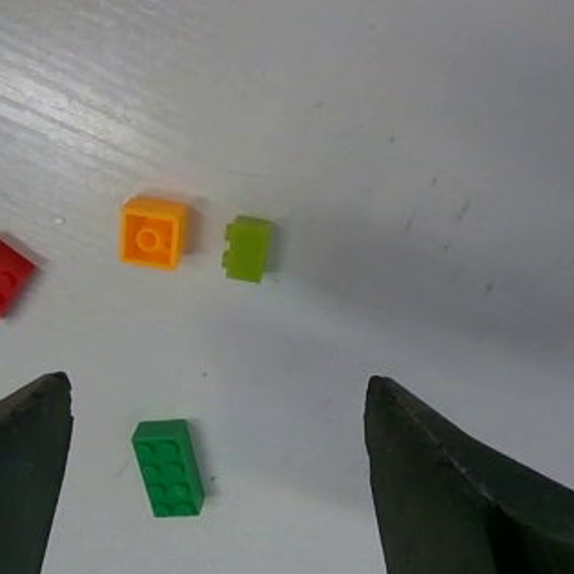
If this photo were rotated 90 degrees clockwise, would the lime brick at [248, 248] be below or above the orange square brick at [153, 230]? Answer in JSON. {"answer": "below"}
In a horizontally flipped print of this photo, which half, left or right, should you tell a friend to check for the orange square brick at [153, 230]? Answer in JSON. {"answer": "right"}
